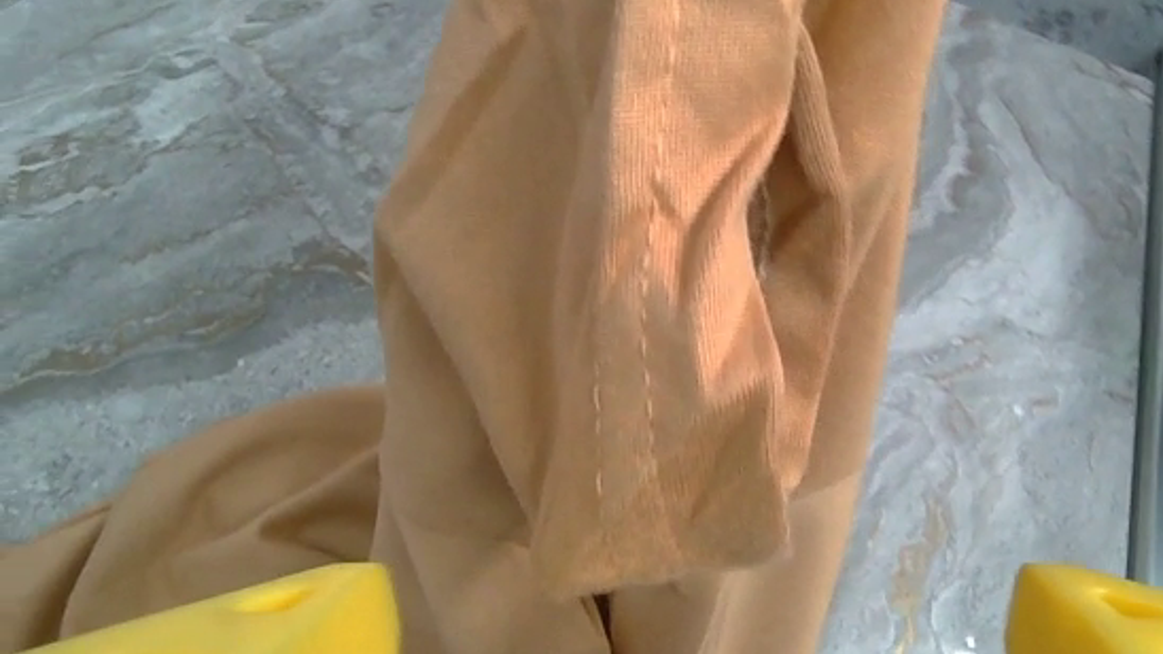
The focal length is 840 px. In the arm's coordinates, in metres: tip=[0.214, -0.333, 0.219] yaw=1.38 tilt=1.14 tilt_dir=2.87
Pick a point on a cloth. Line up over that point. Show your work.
Cloth: at (644, 211)
Where the gripper would land: (701, 612)
Offset right in the picture ≈ -0.012 m
Offset up in the picture ≈ 0.025 m
Picture right, in the arm's axes = (cos(yaw), sin(yaw)) = (cos(1.38), sin(1.38)) = (0.190, 0.982)
Picture up, in the arm's axes = (-sin(yaw), cos(yaw)) = (-0.982, 0.190)
Move = offset right × picture right + offset up × picture up = -0.012 × (0.190, 0.982) + 0.025 × (-0.982, 0.190) = (-0.027, -0.007) m
Target = tip + move = (0.214, -0.333) + (-0.027, -0.007) = (0.187, -0.340) m
Distance to move = √((-0.027)² + (-0.007)²) = 0.028 m
Lined up before moving (within 0.02 m)? 0.028 ≥ 0.02, so no
